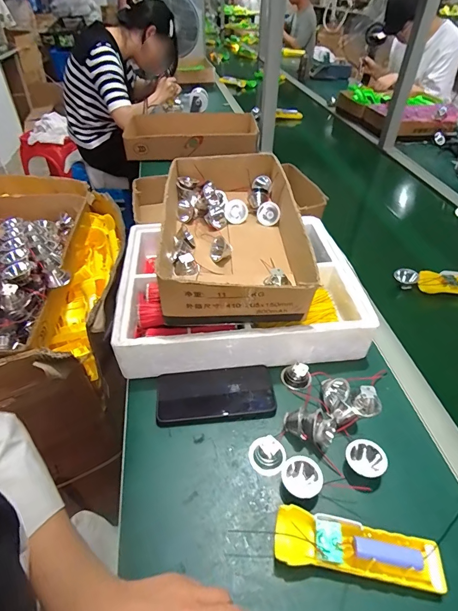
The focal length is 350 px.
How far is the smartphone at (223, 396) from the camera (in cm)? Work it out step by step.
Edges: (156, 401), (273, 390)
Real size parallel to the image plane ≈ 17.0 cm
Size in pixels = √((273 - 156)² + (401 - 390)²) = 118 px
Depth = focal length × real size / size in pixels = 350 × 17.0 / 118 = 50.4 cm
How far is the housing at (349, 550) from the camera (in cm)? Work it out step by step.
Edges: (273, 534), (443, 567)
Real size parallel to the image plane ≈ 18.0 cm
Size in pixels = √((443 - 273)² + (567 - 534)²) = 173 px
Depth = focal length × real size / size in pixels = 350 × 18.0 / 173 = 36.4 cm
